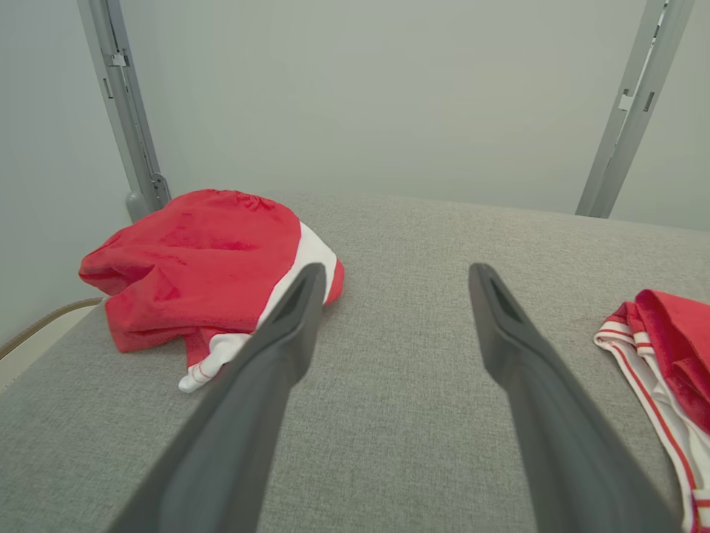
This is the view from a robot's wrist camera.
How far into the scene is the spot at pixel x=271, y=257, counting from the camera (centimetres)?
~30.8 cm
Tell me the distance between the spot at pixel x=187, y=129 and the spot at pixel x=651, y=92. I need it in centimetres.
~93.7 cm
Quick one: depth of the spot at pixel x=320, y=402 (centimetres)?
~22.7 cm
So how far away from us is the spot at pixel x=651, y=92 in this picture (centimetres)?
~60.0 cm
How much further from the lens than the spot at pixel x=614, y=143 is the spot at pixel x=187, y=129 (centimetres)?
~15.3 cm
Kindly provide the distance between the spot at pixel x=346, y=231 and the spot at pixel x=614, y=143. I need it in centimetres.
~61.2 cm
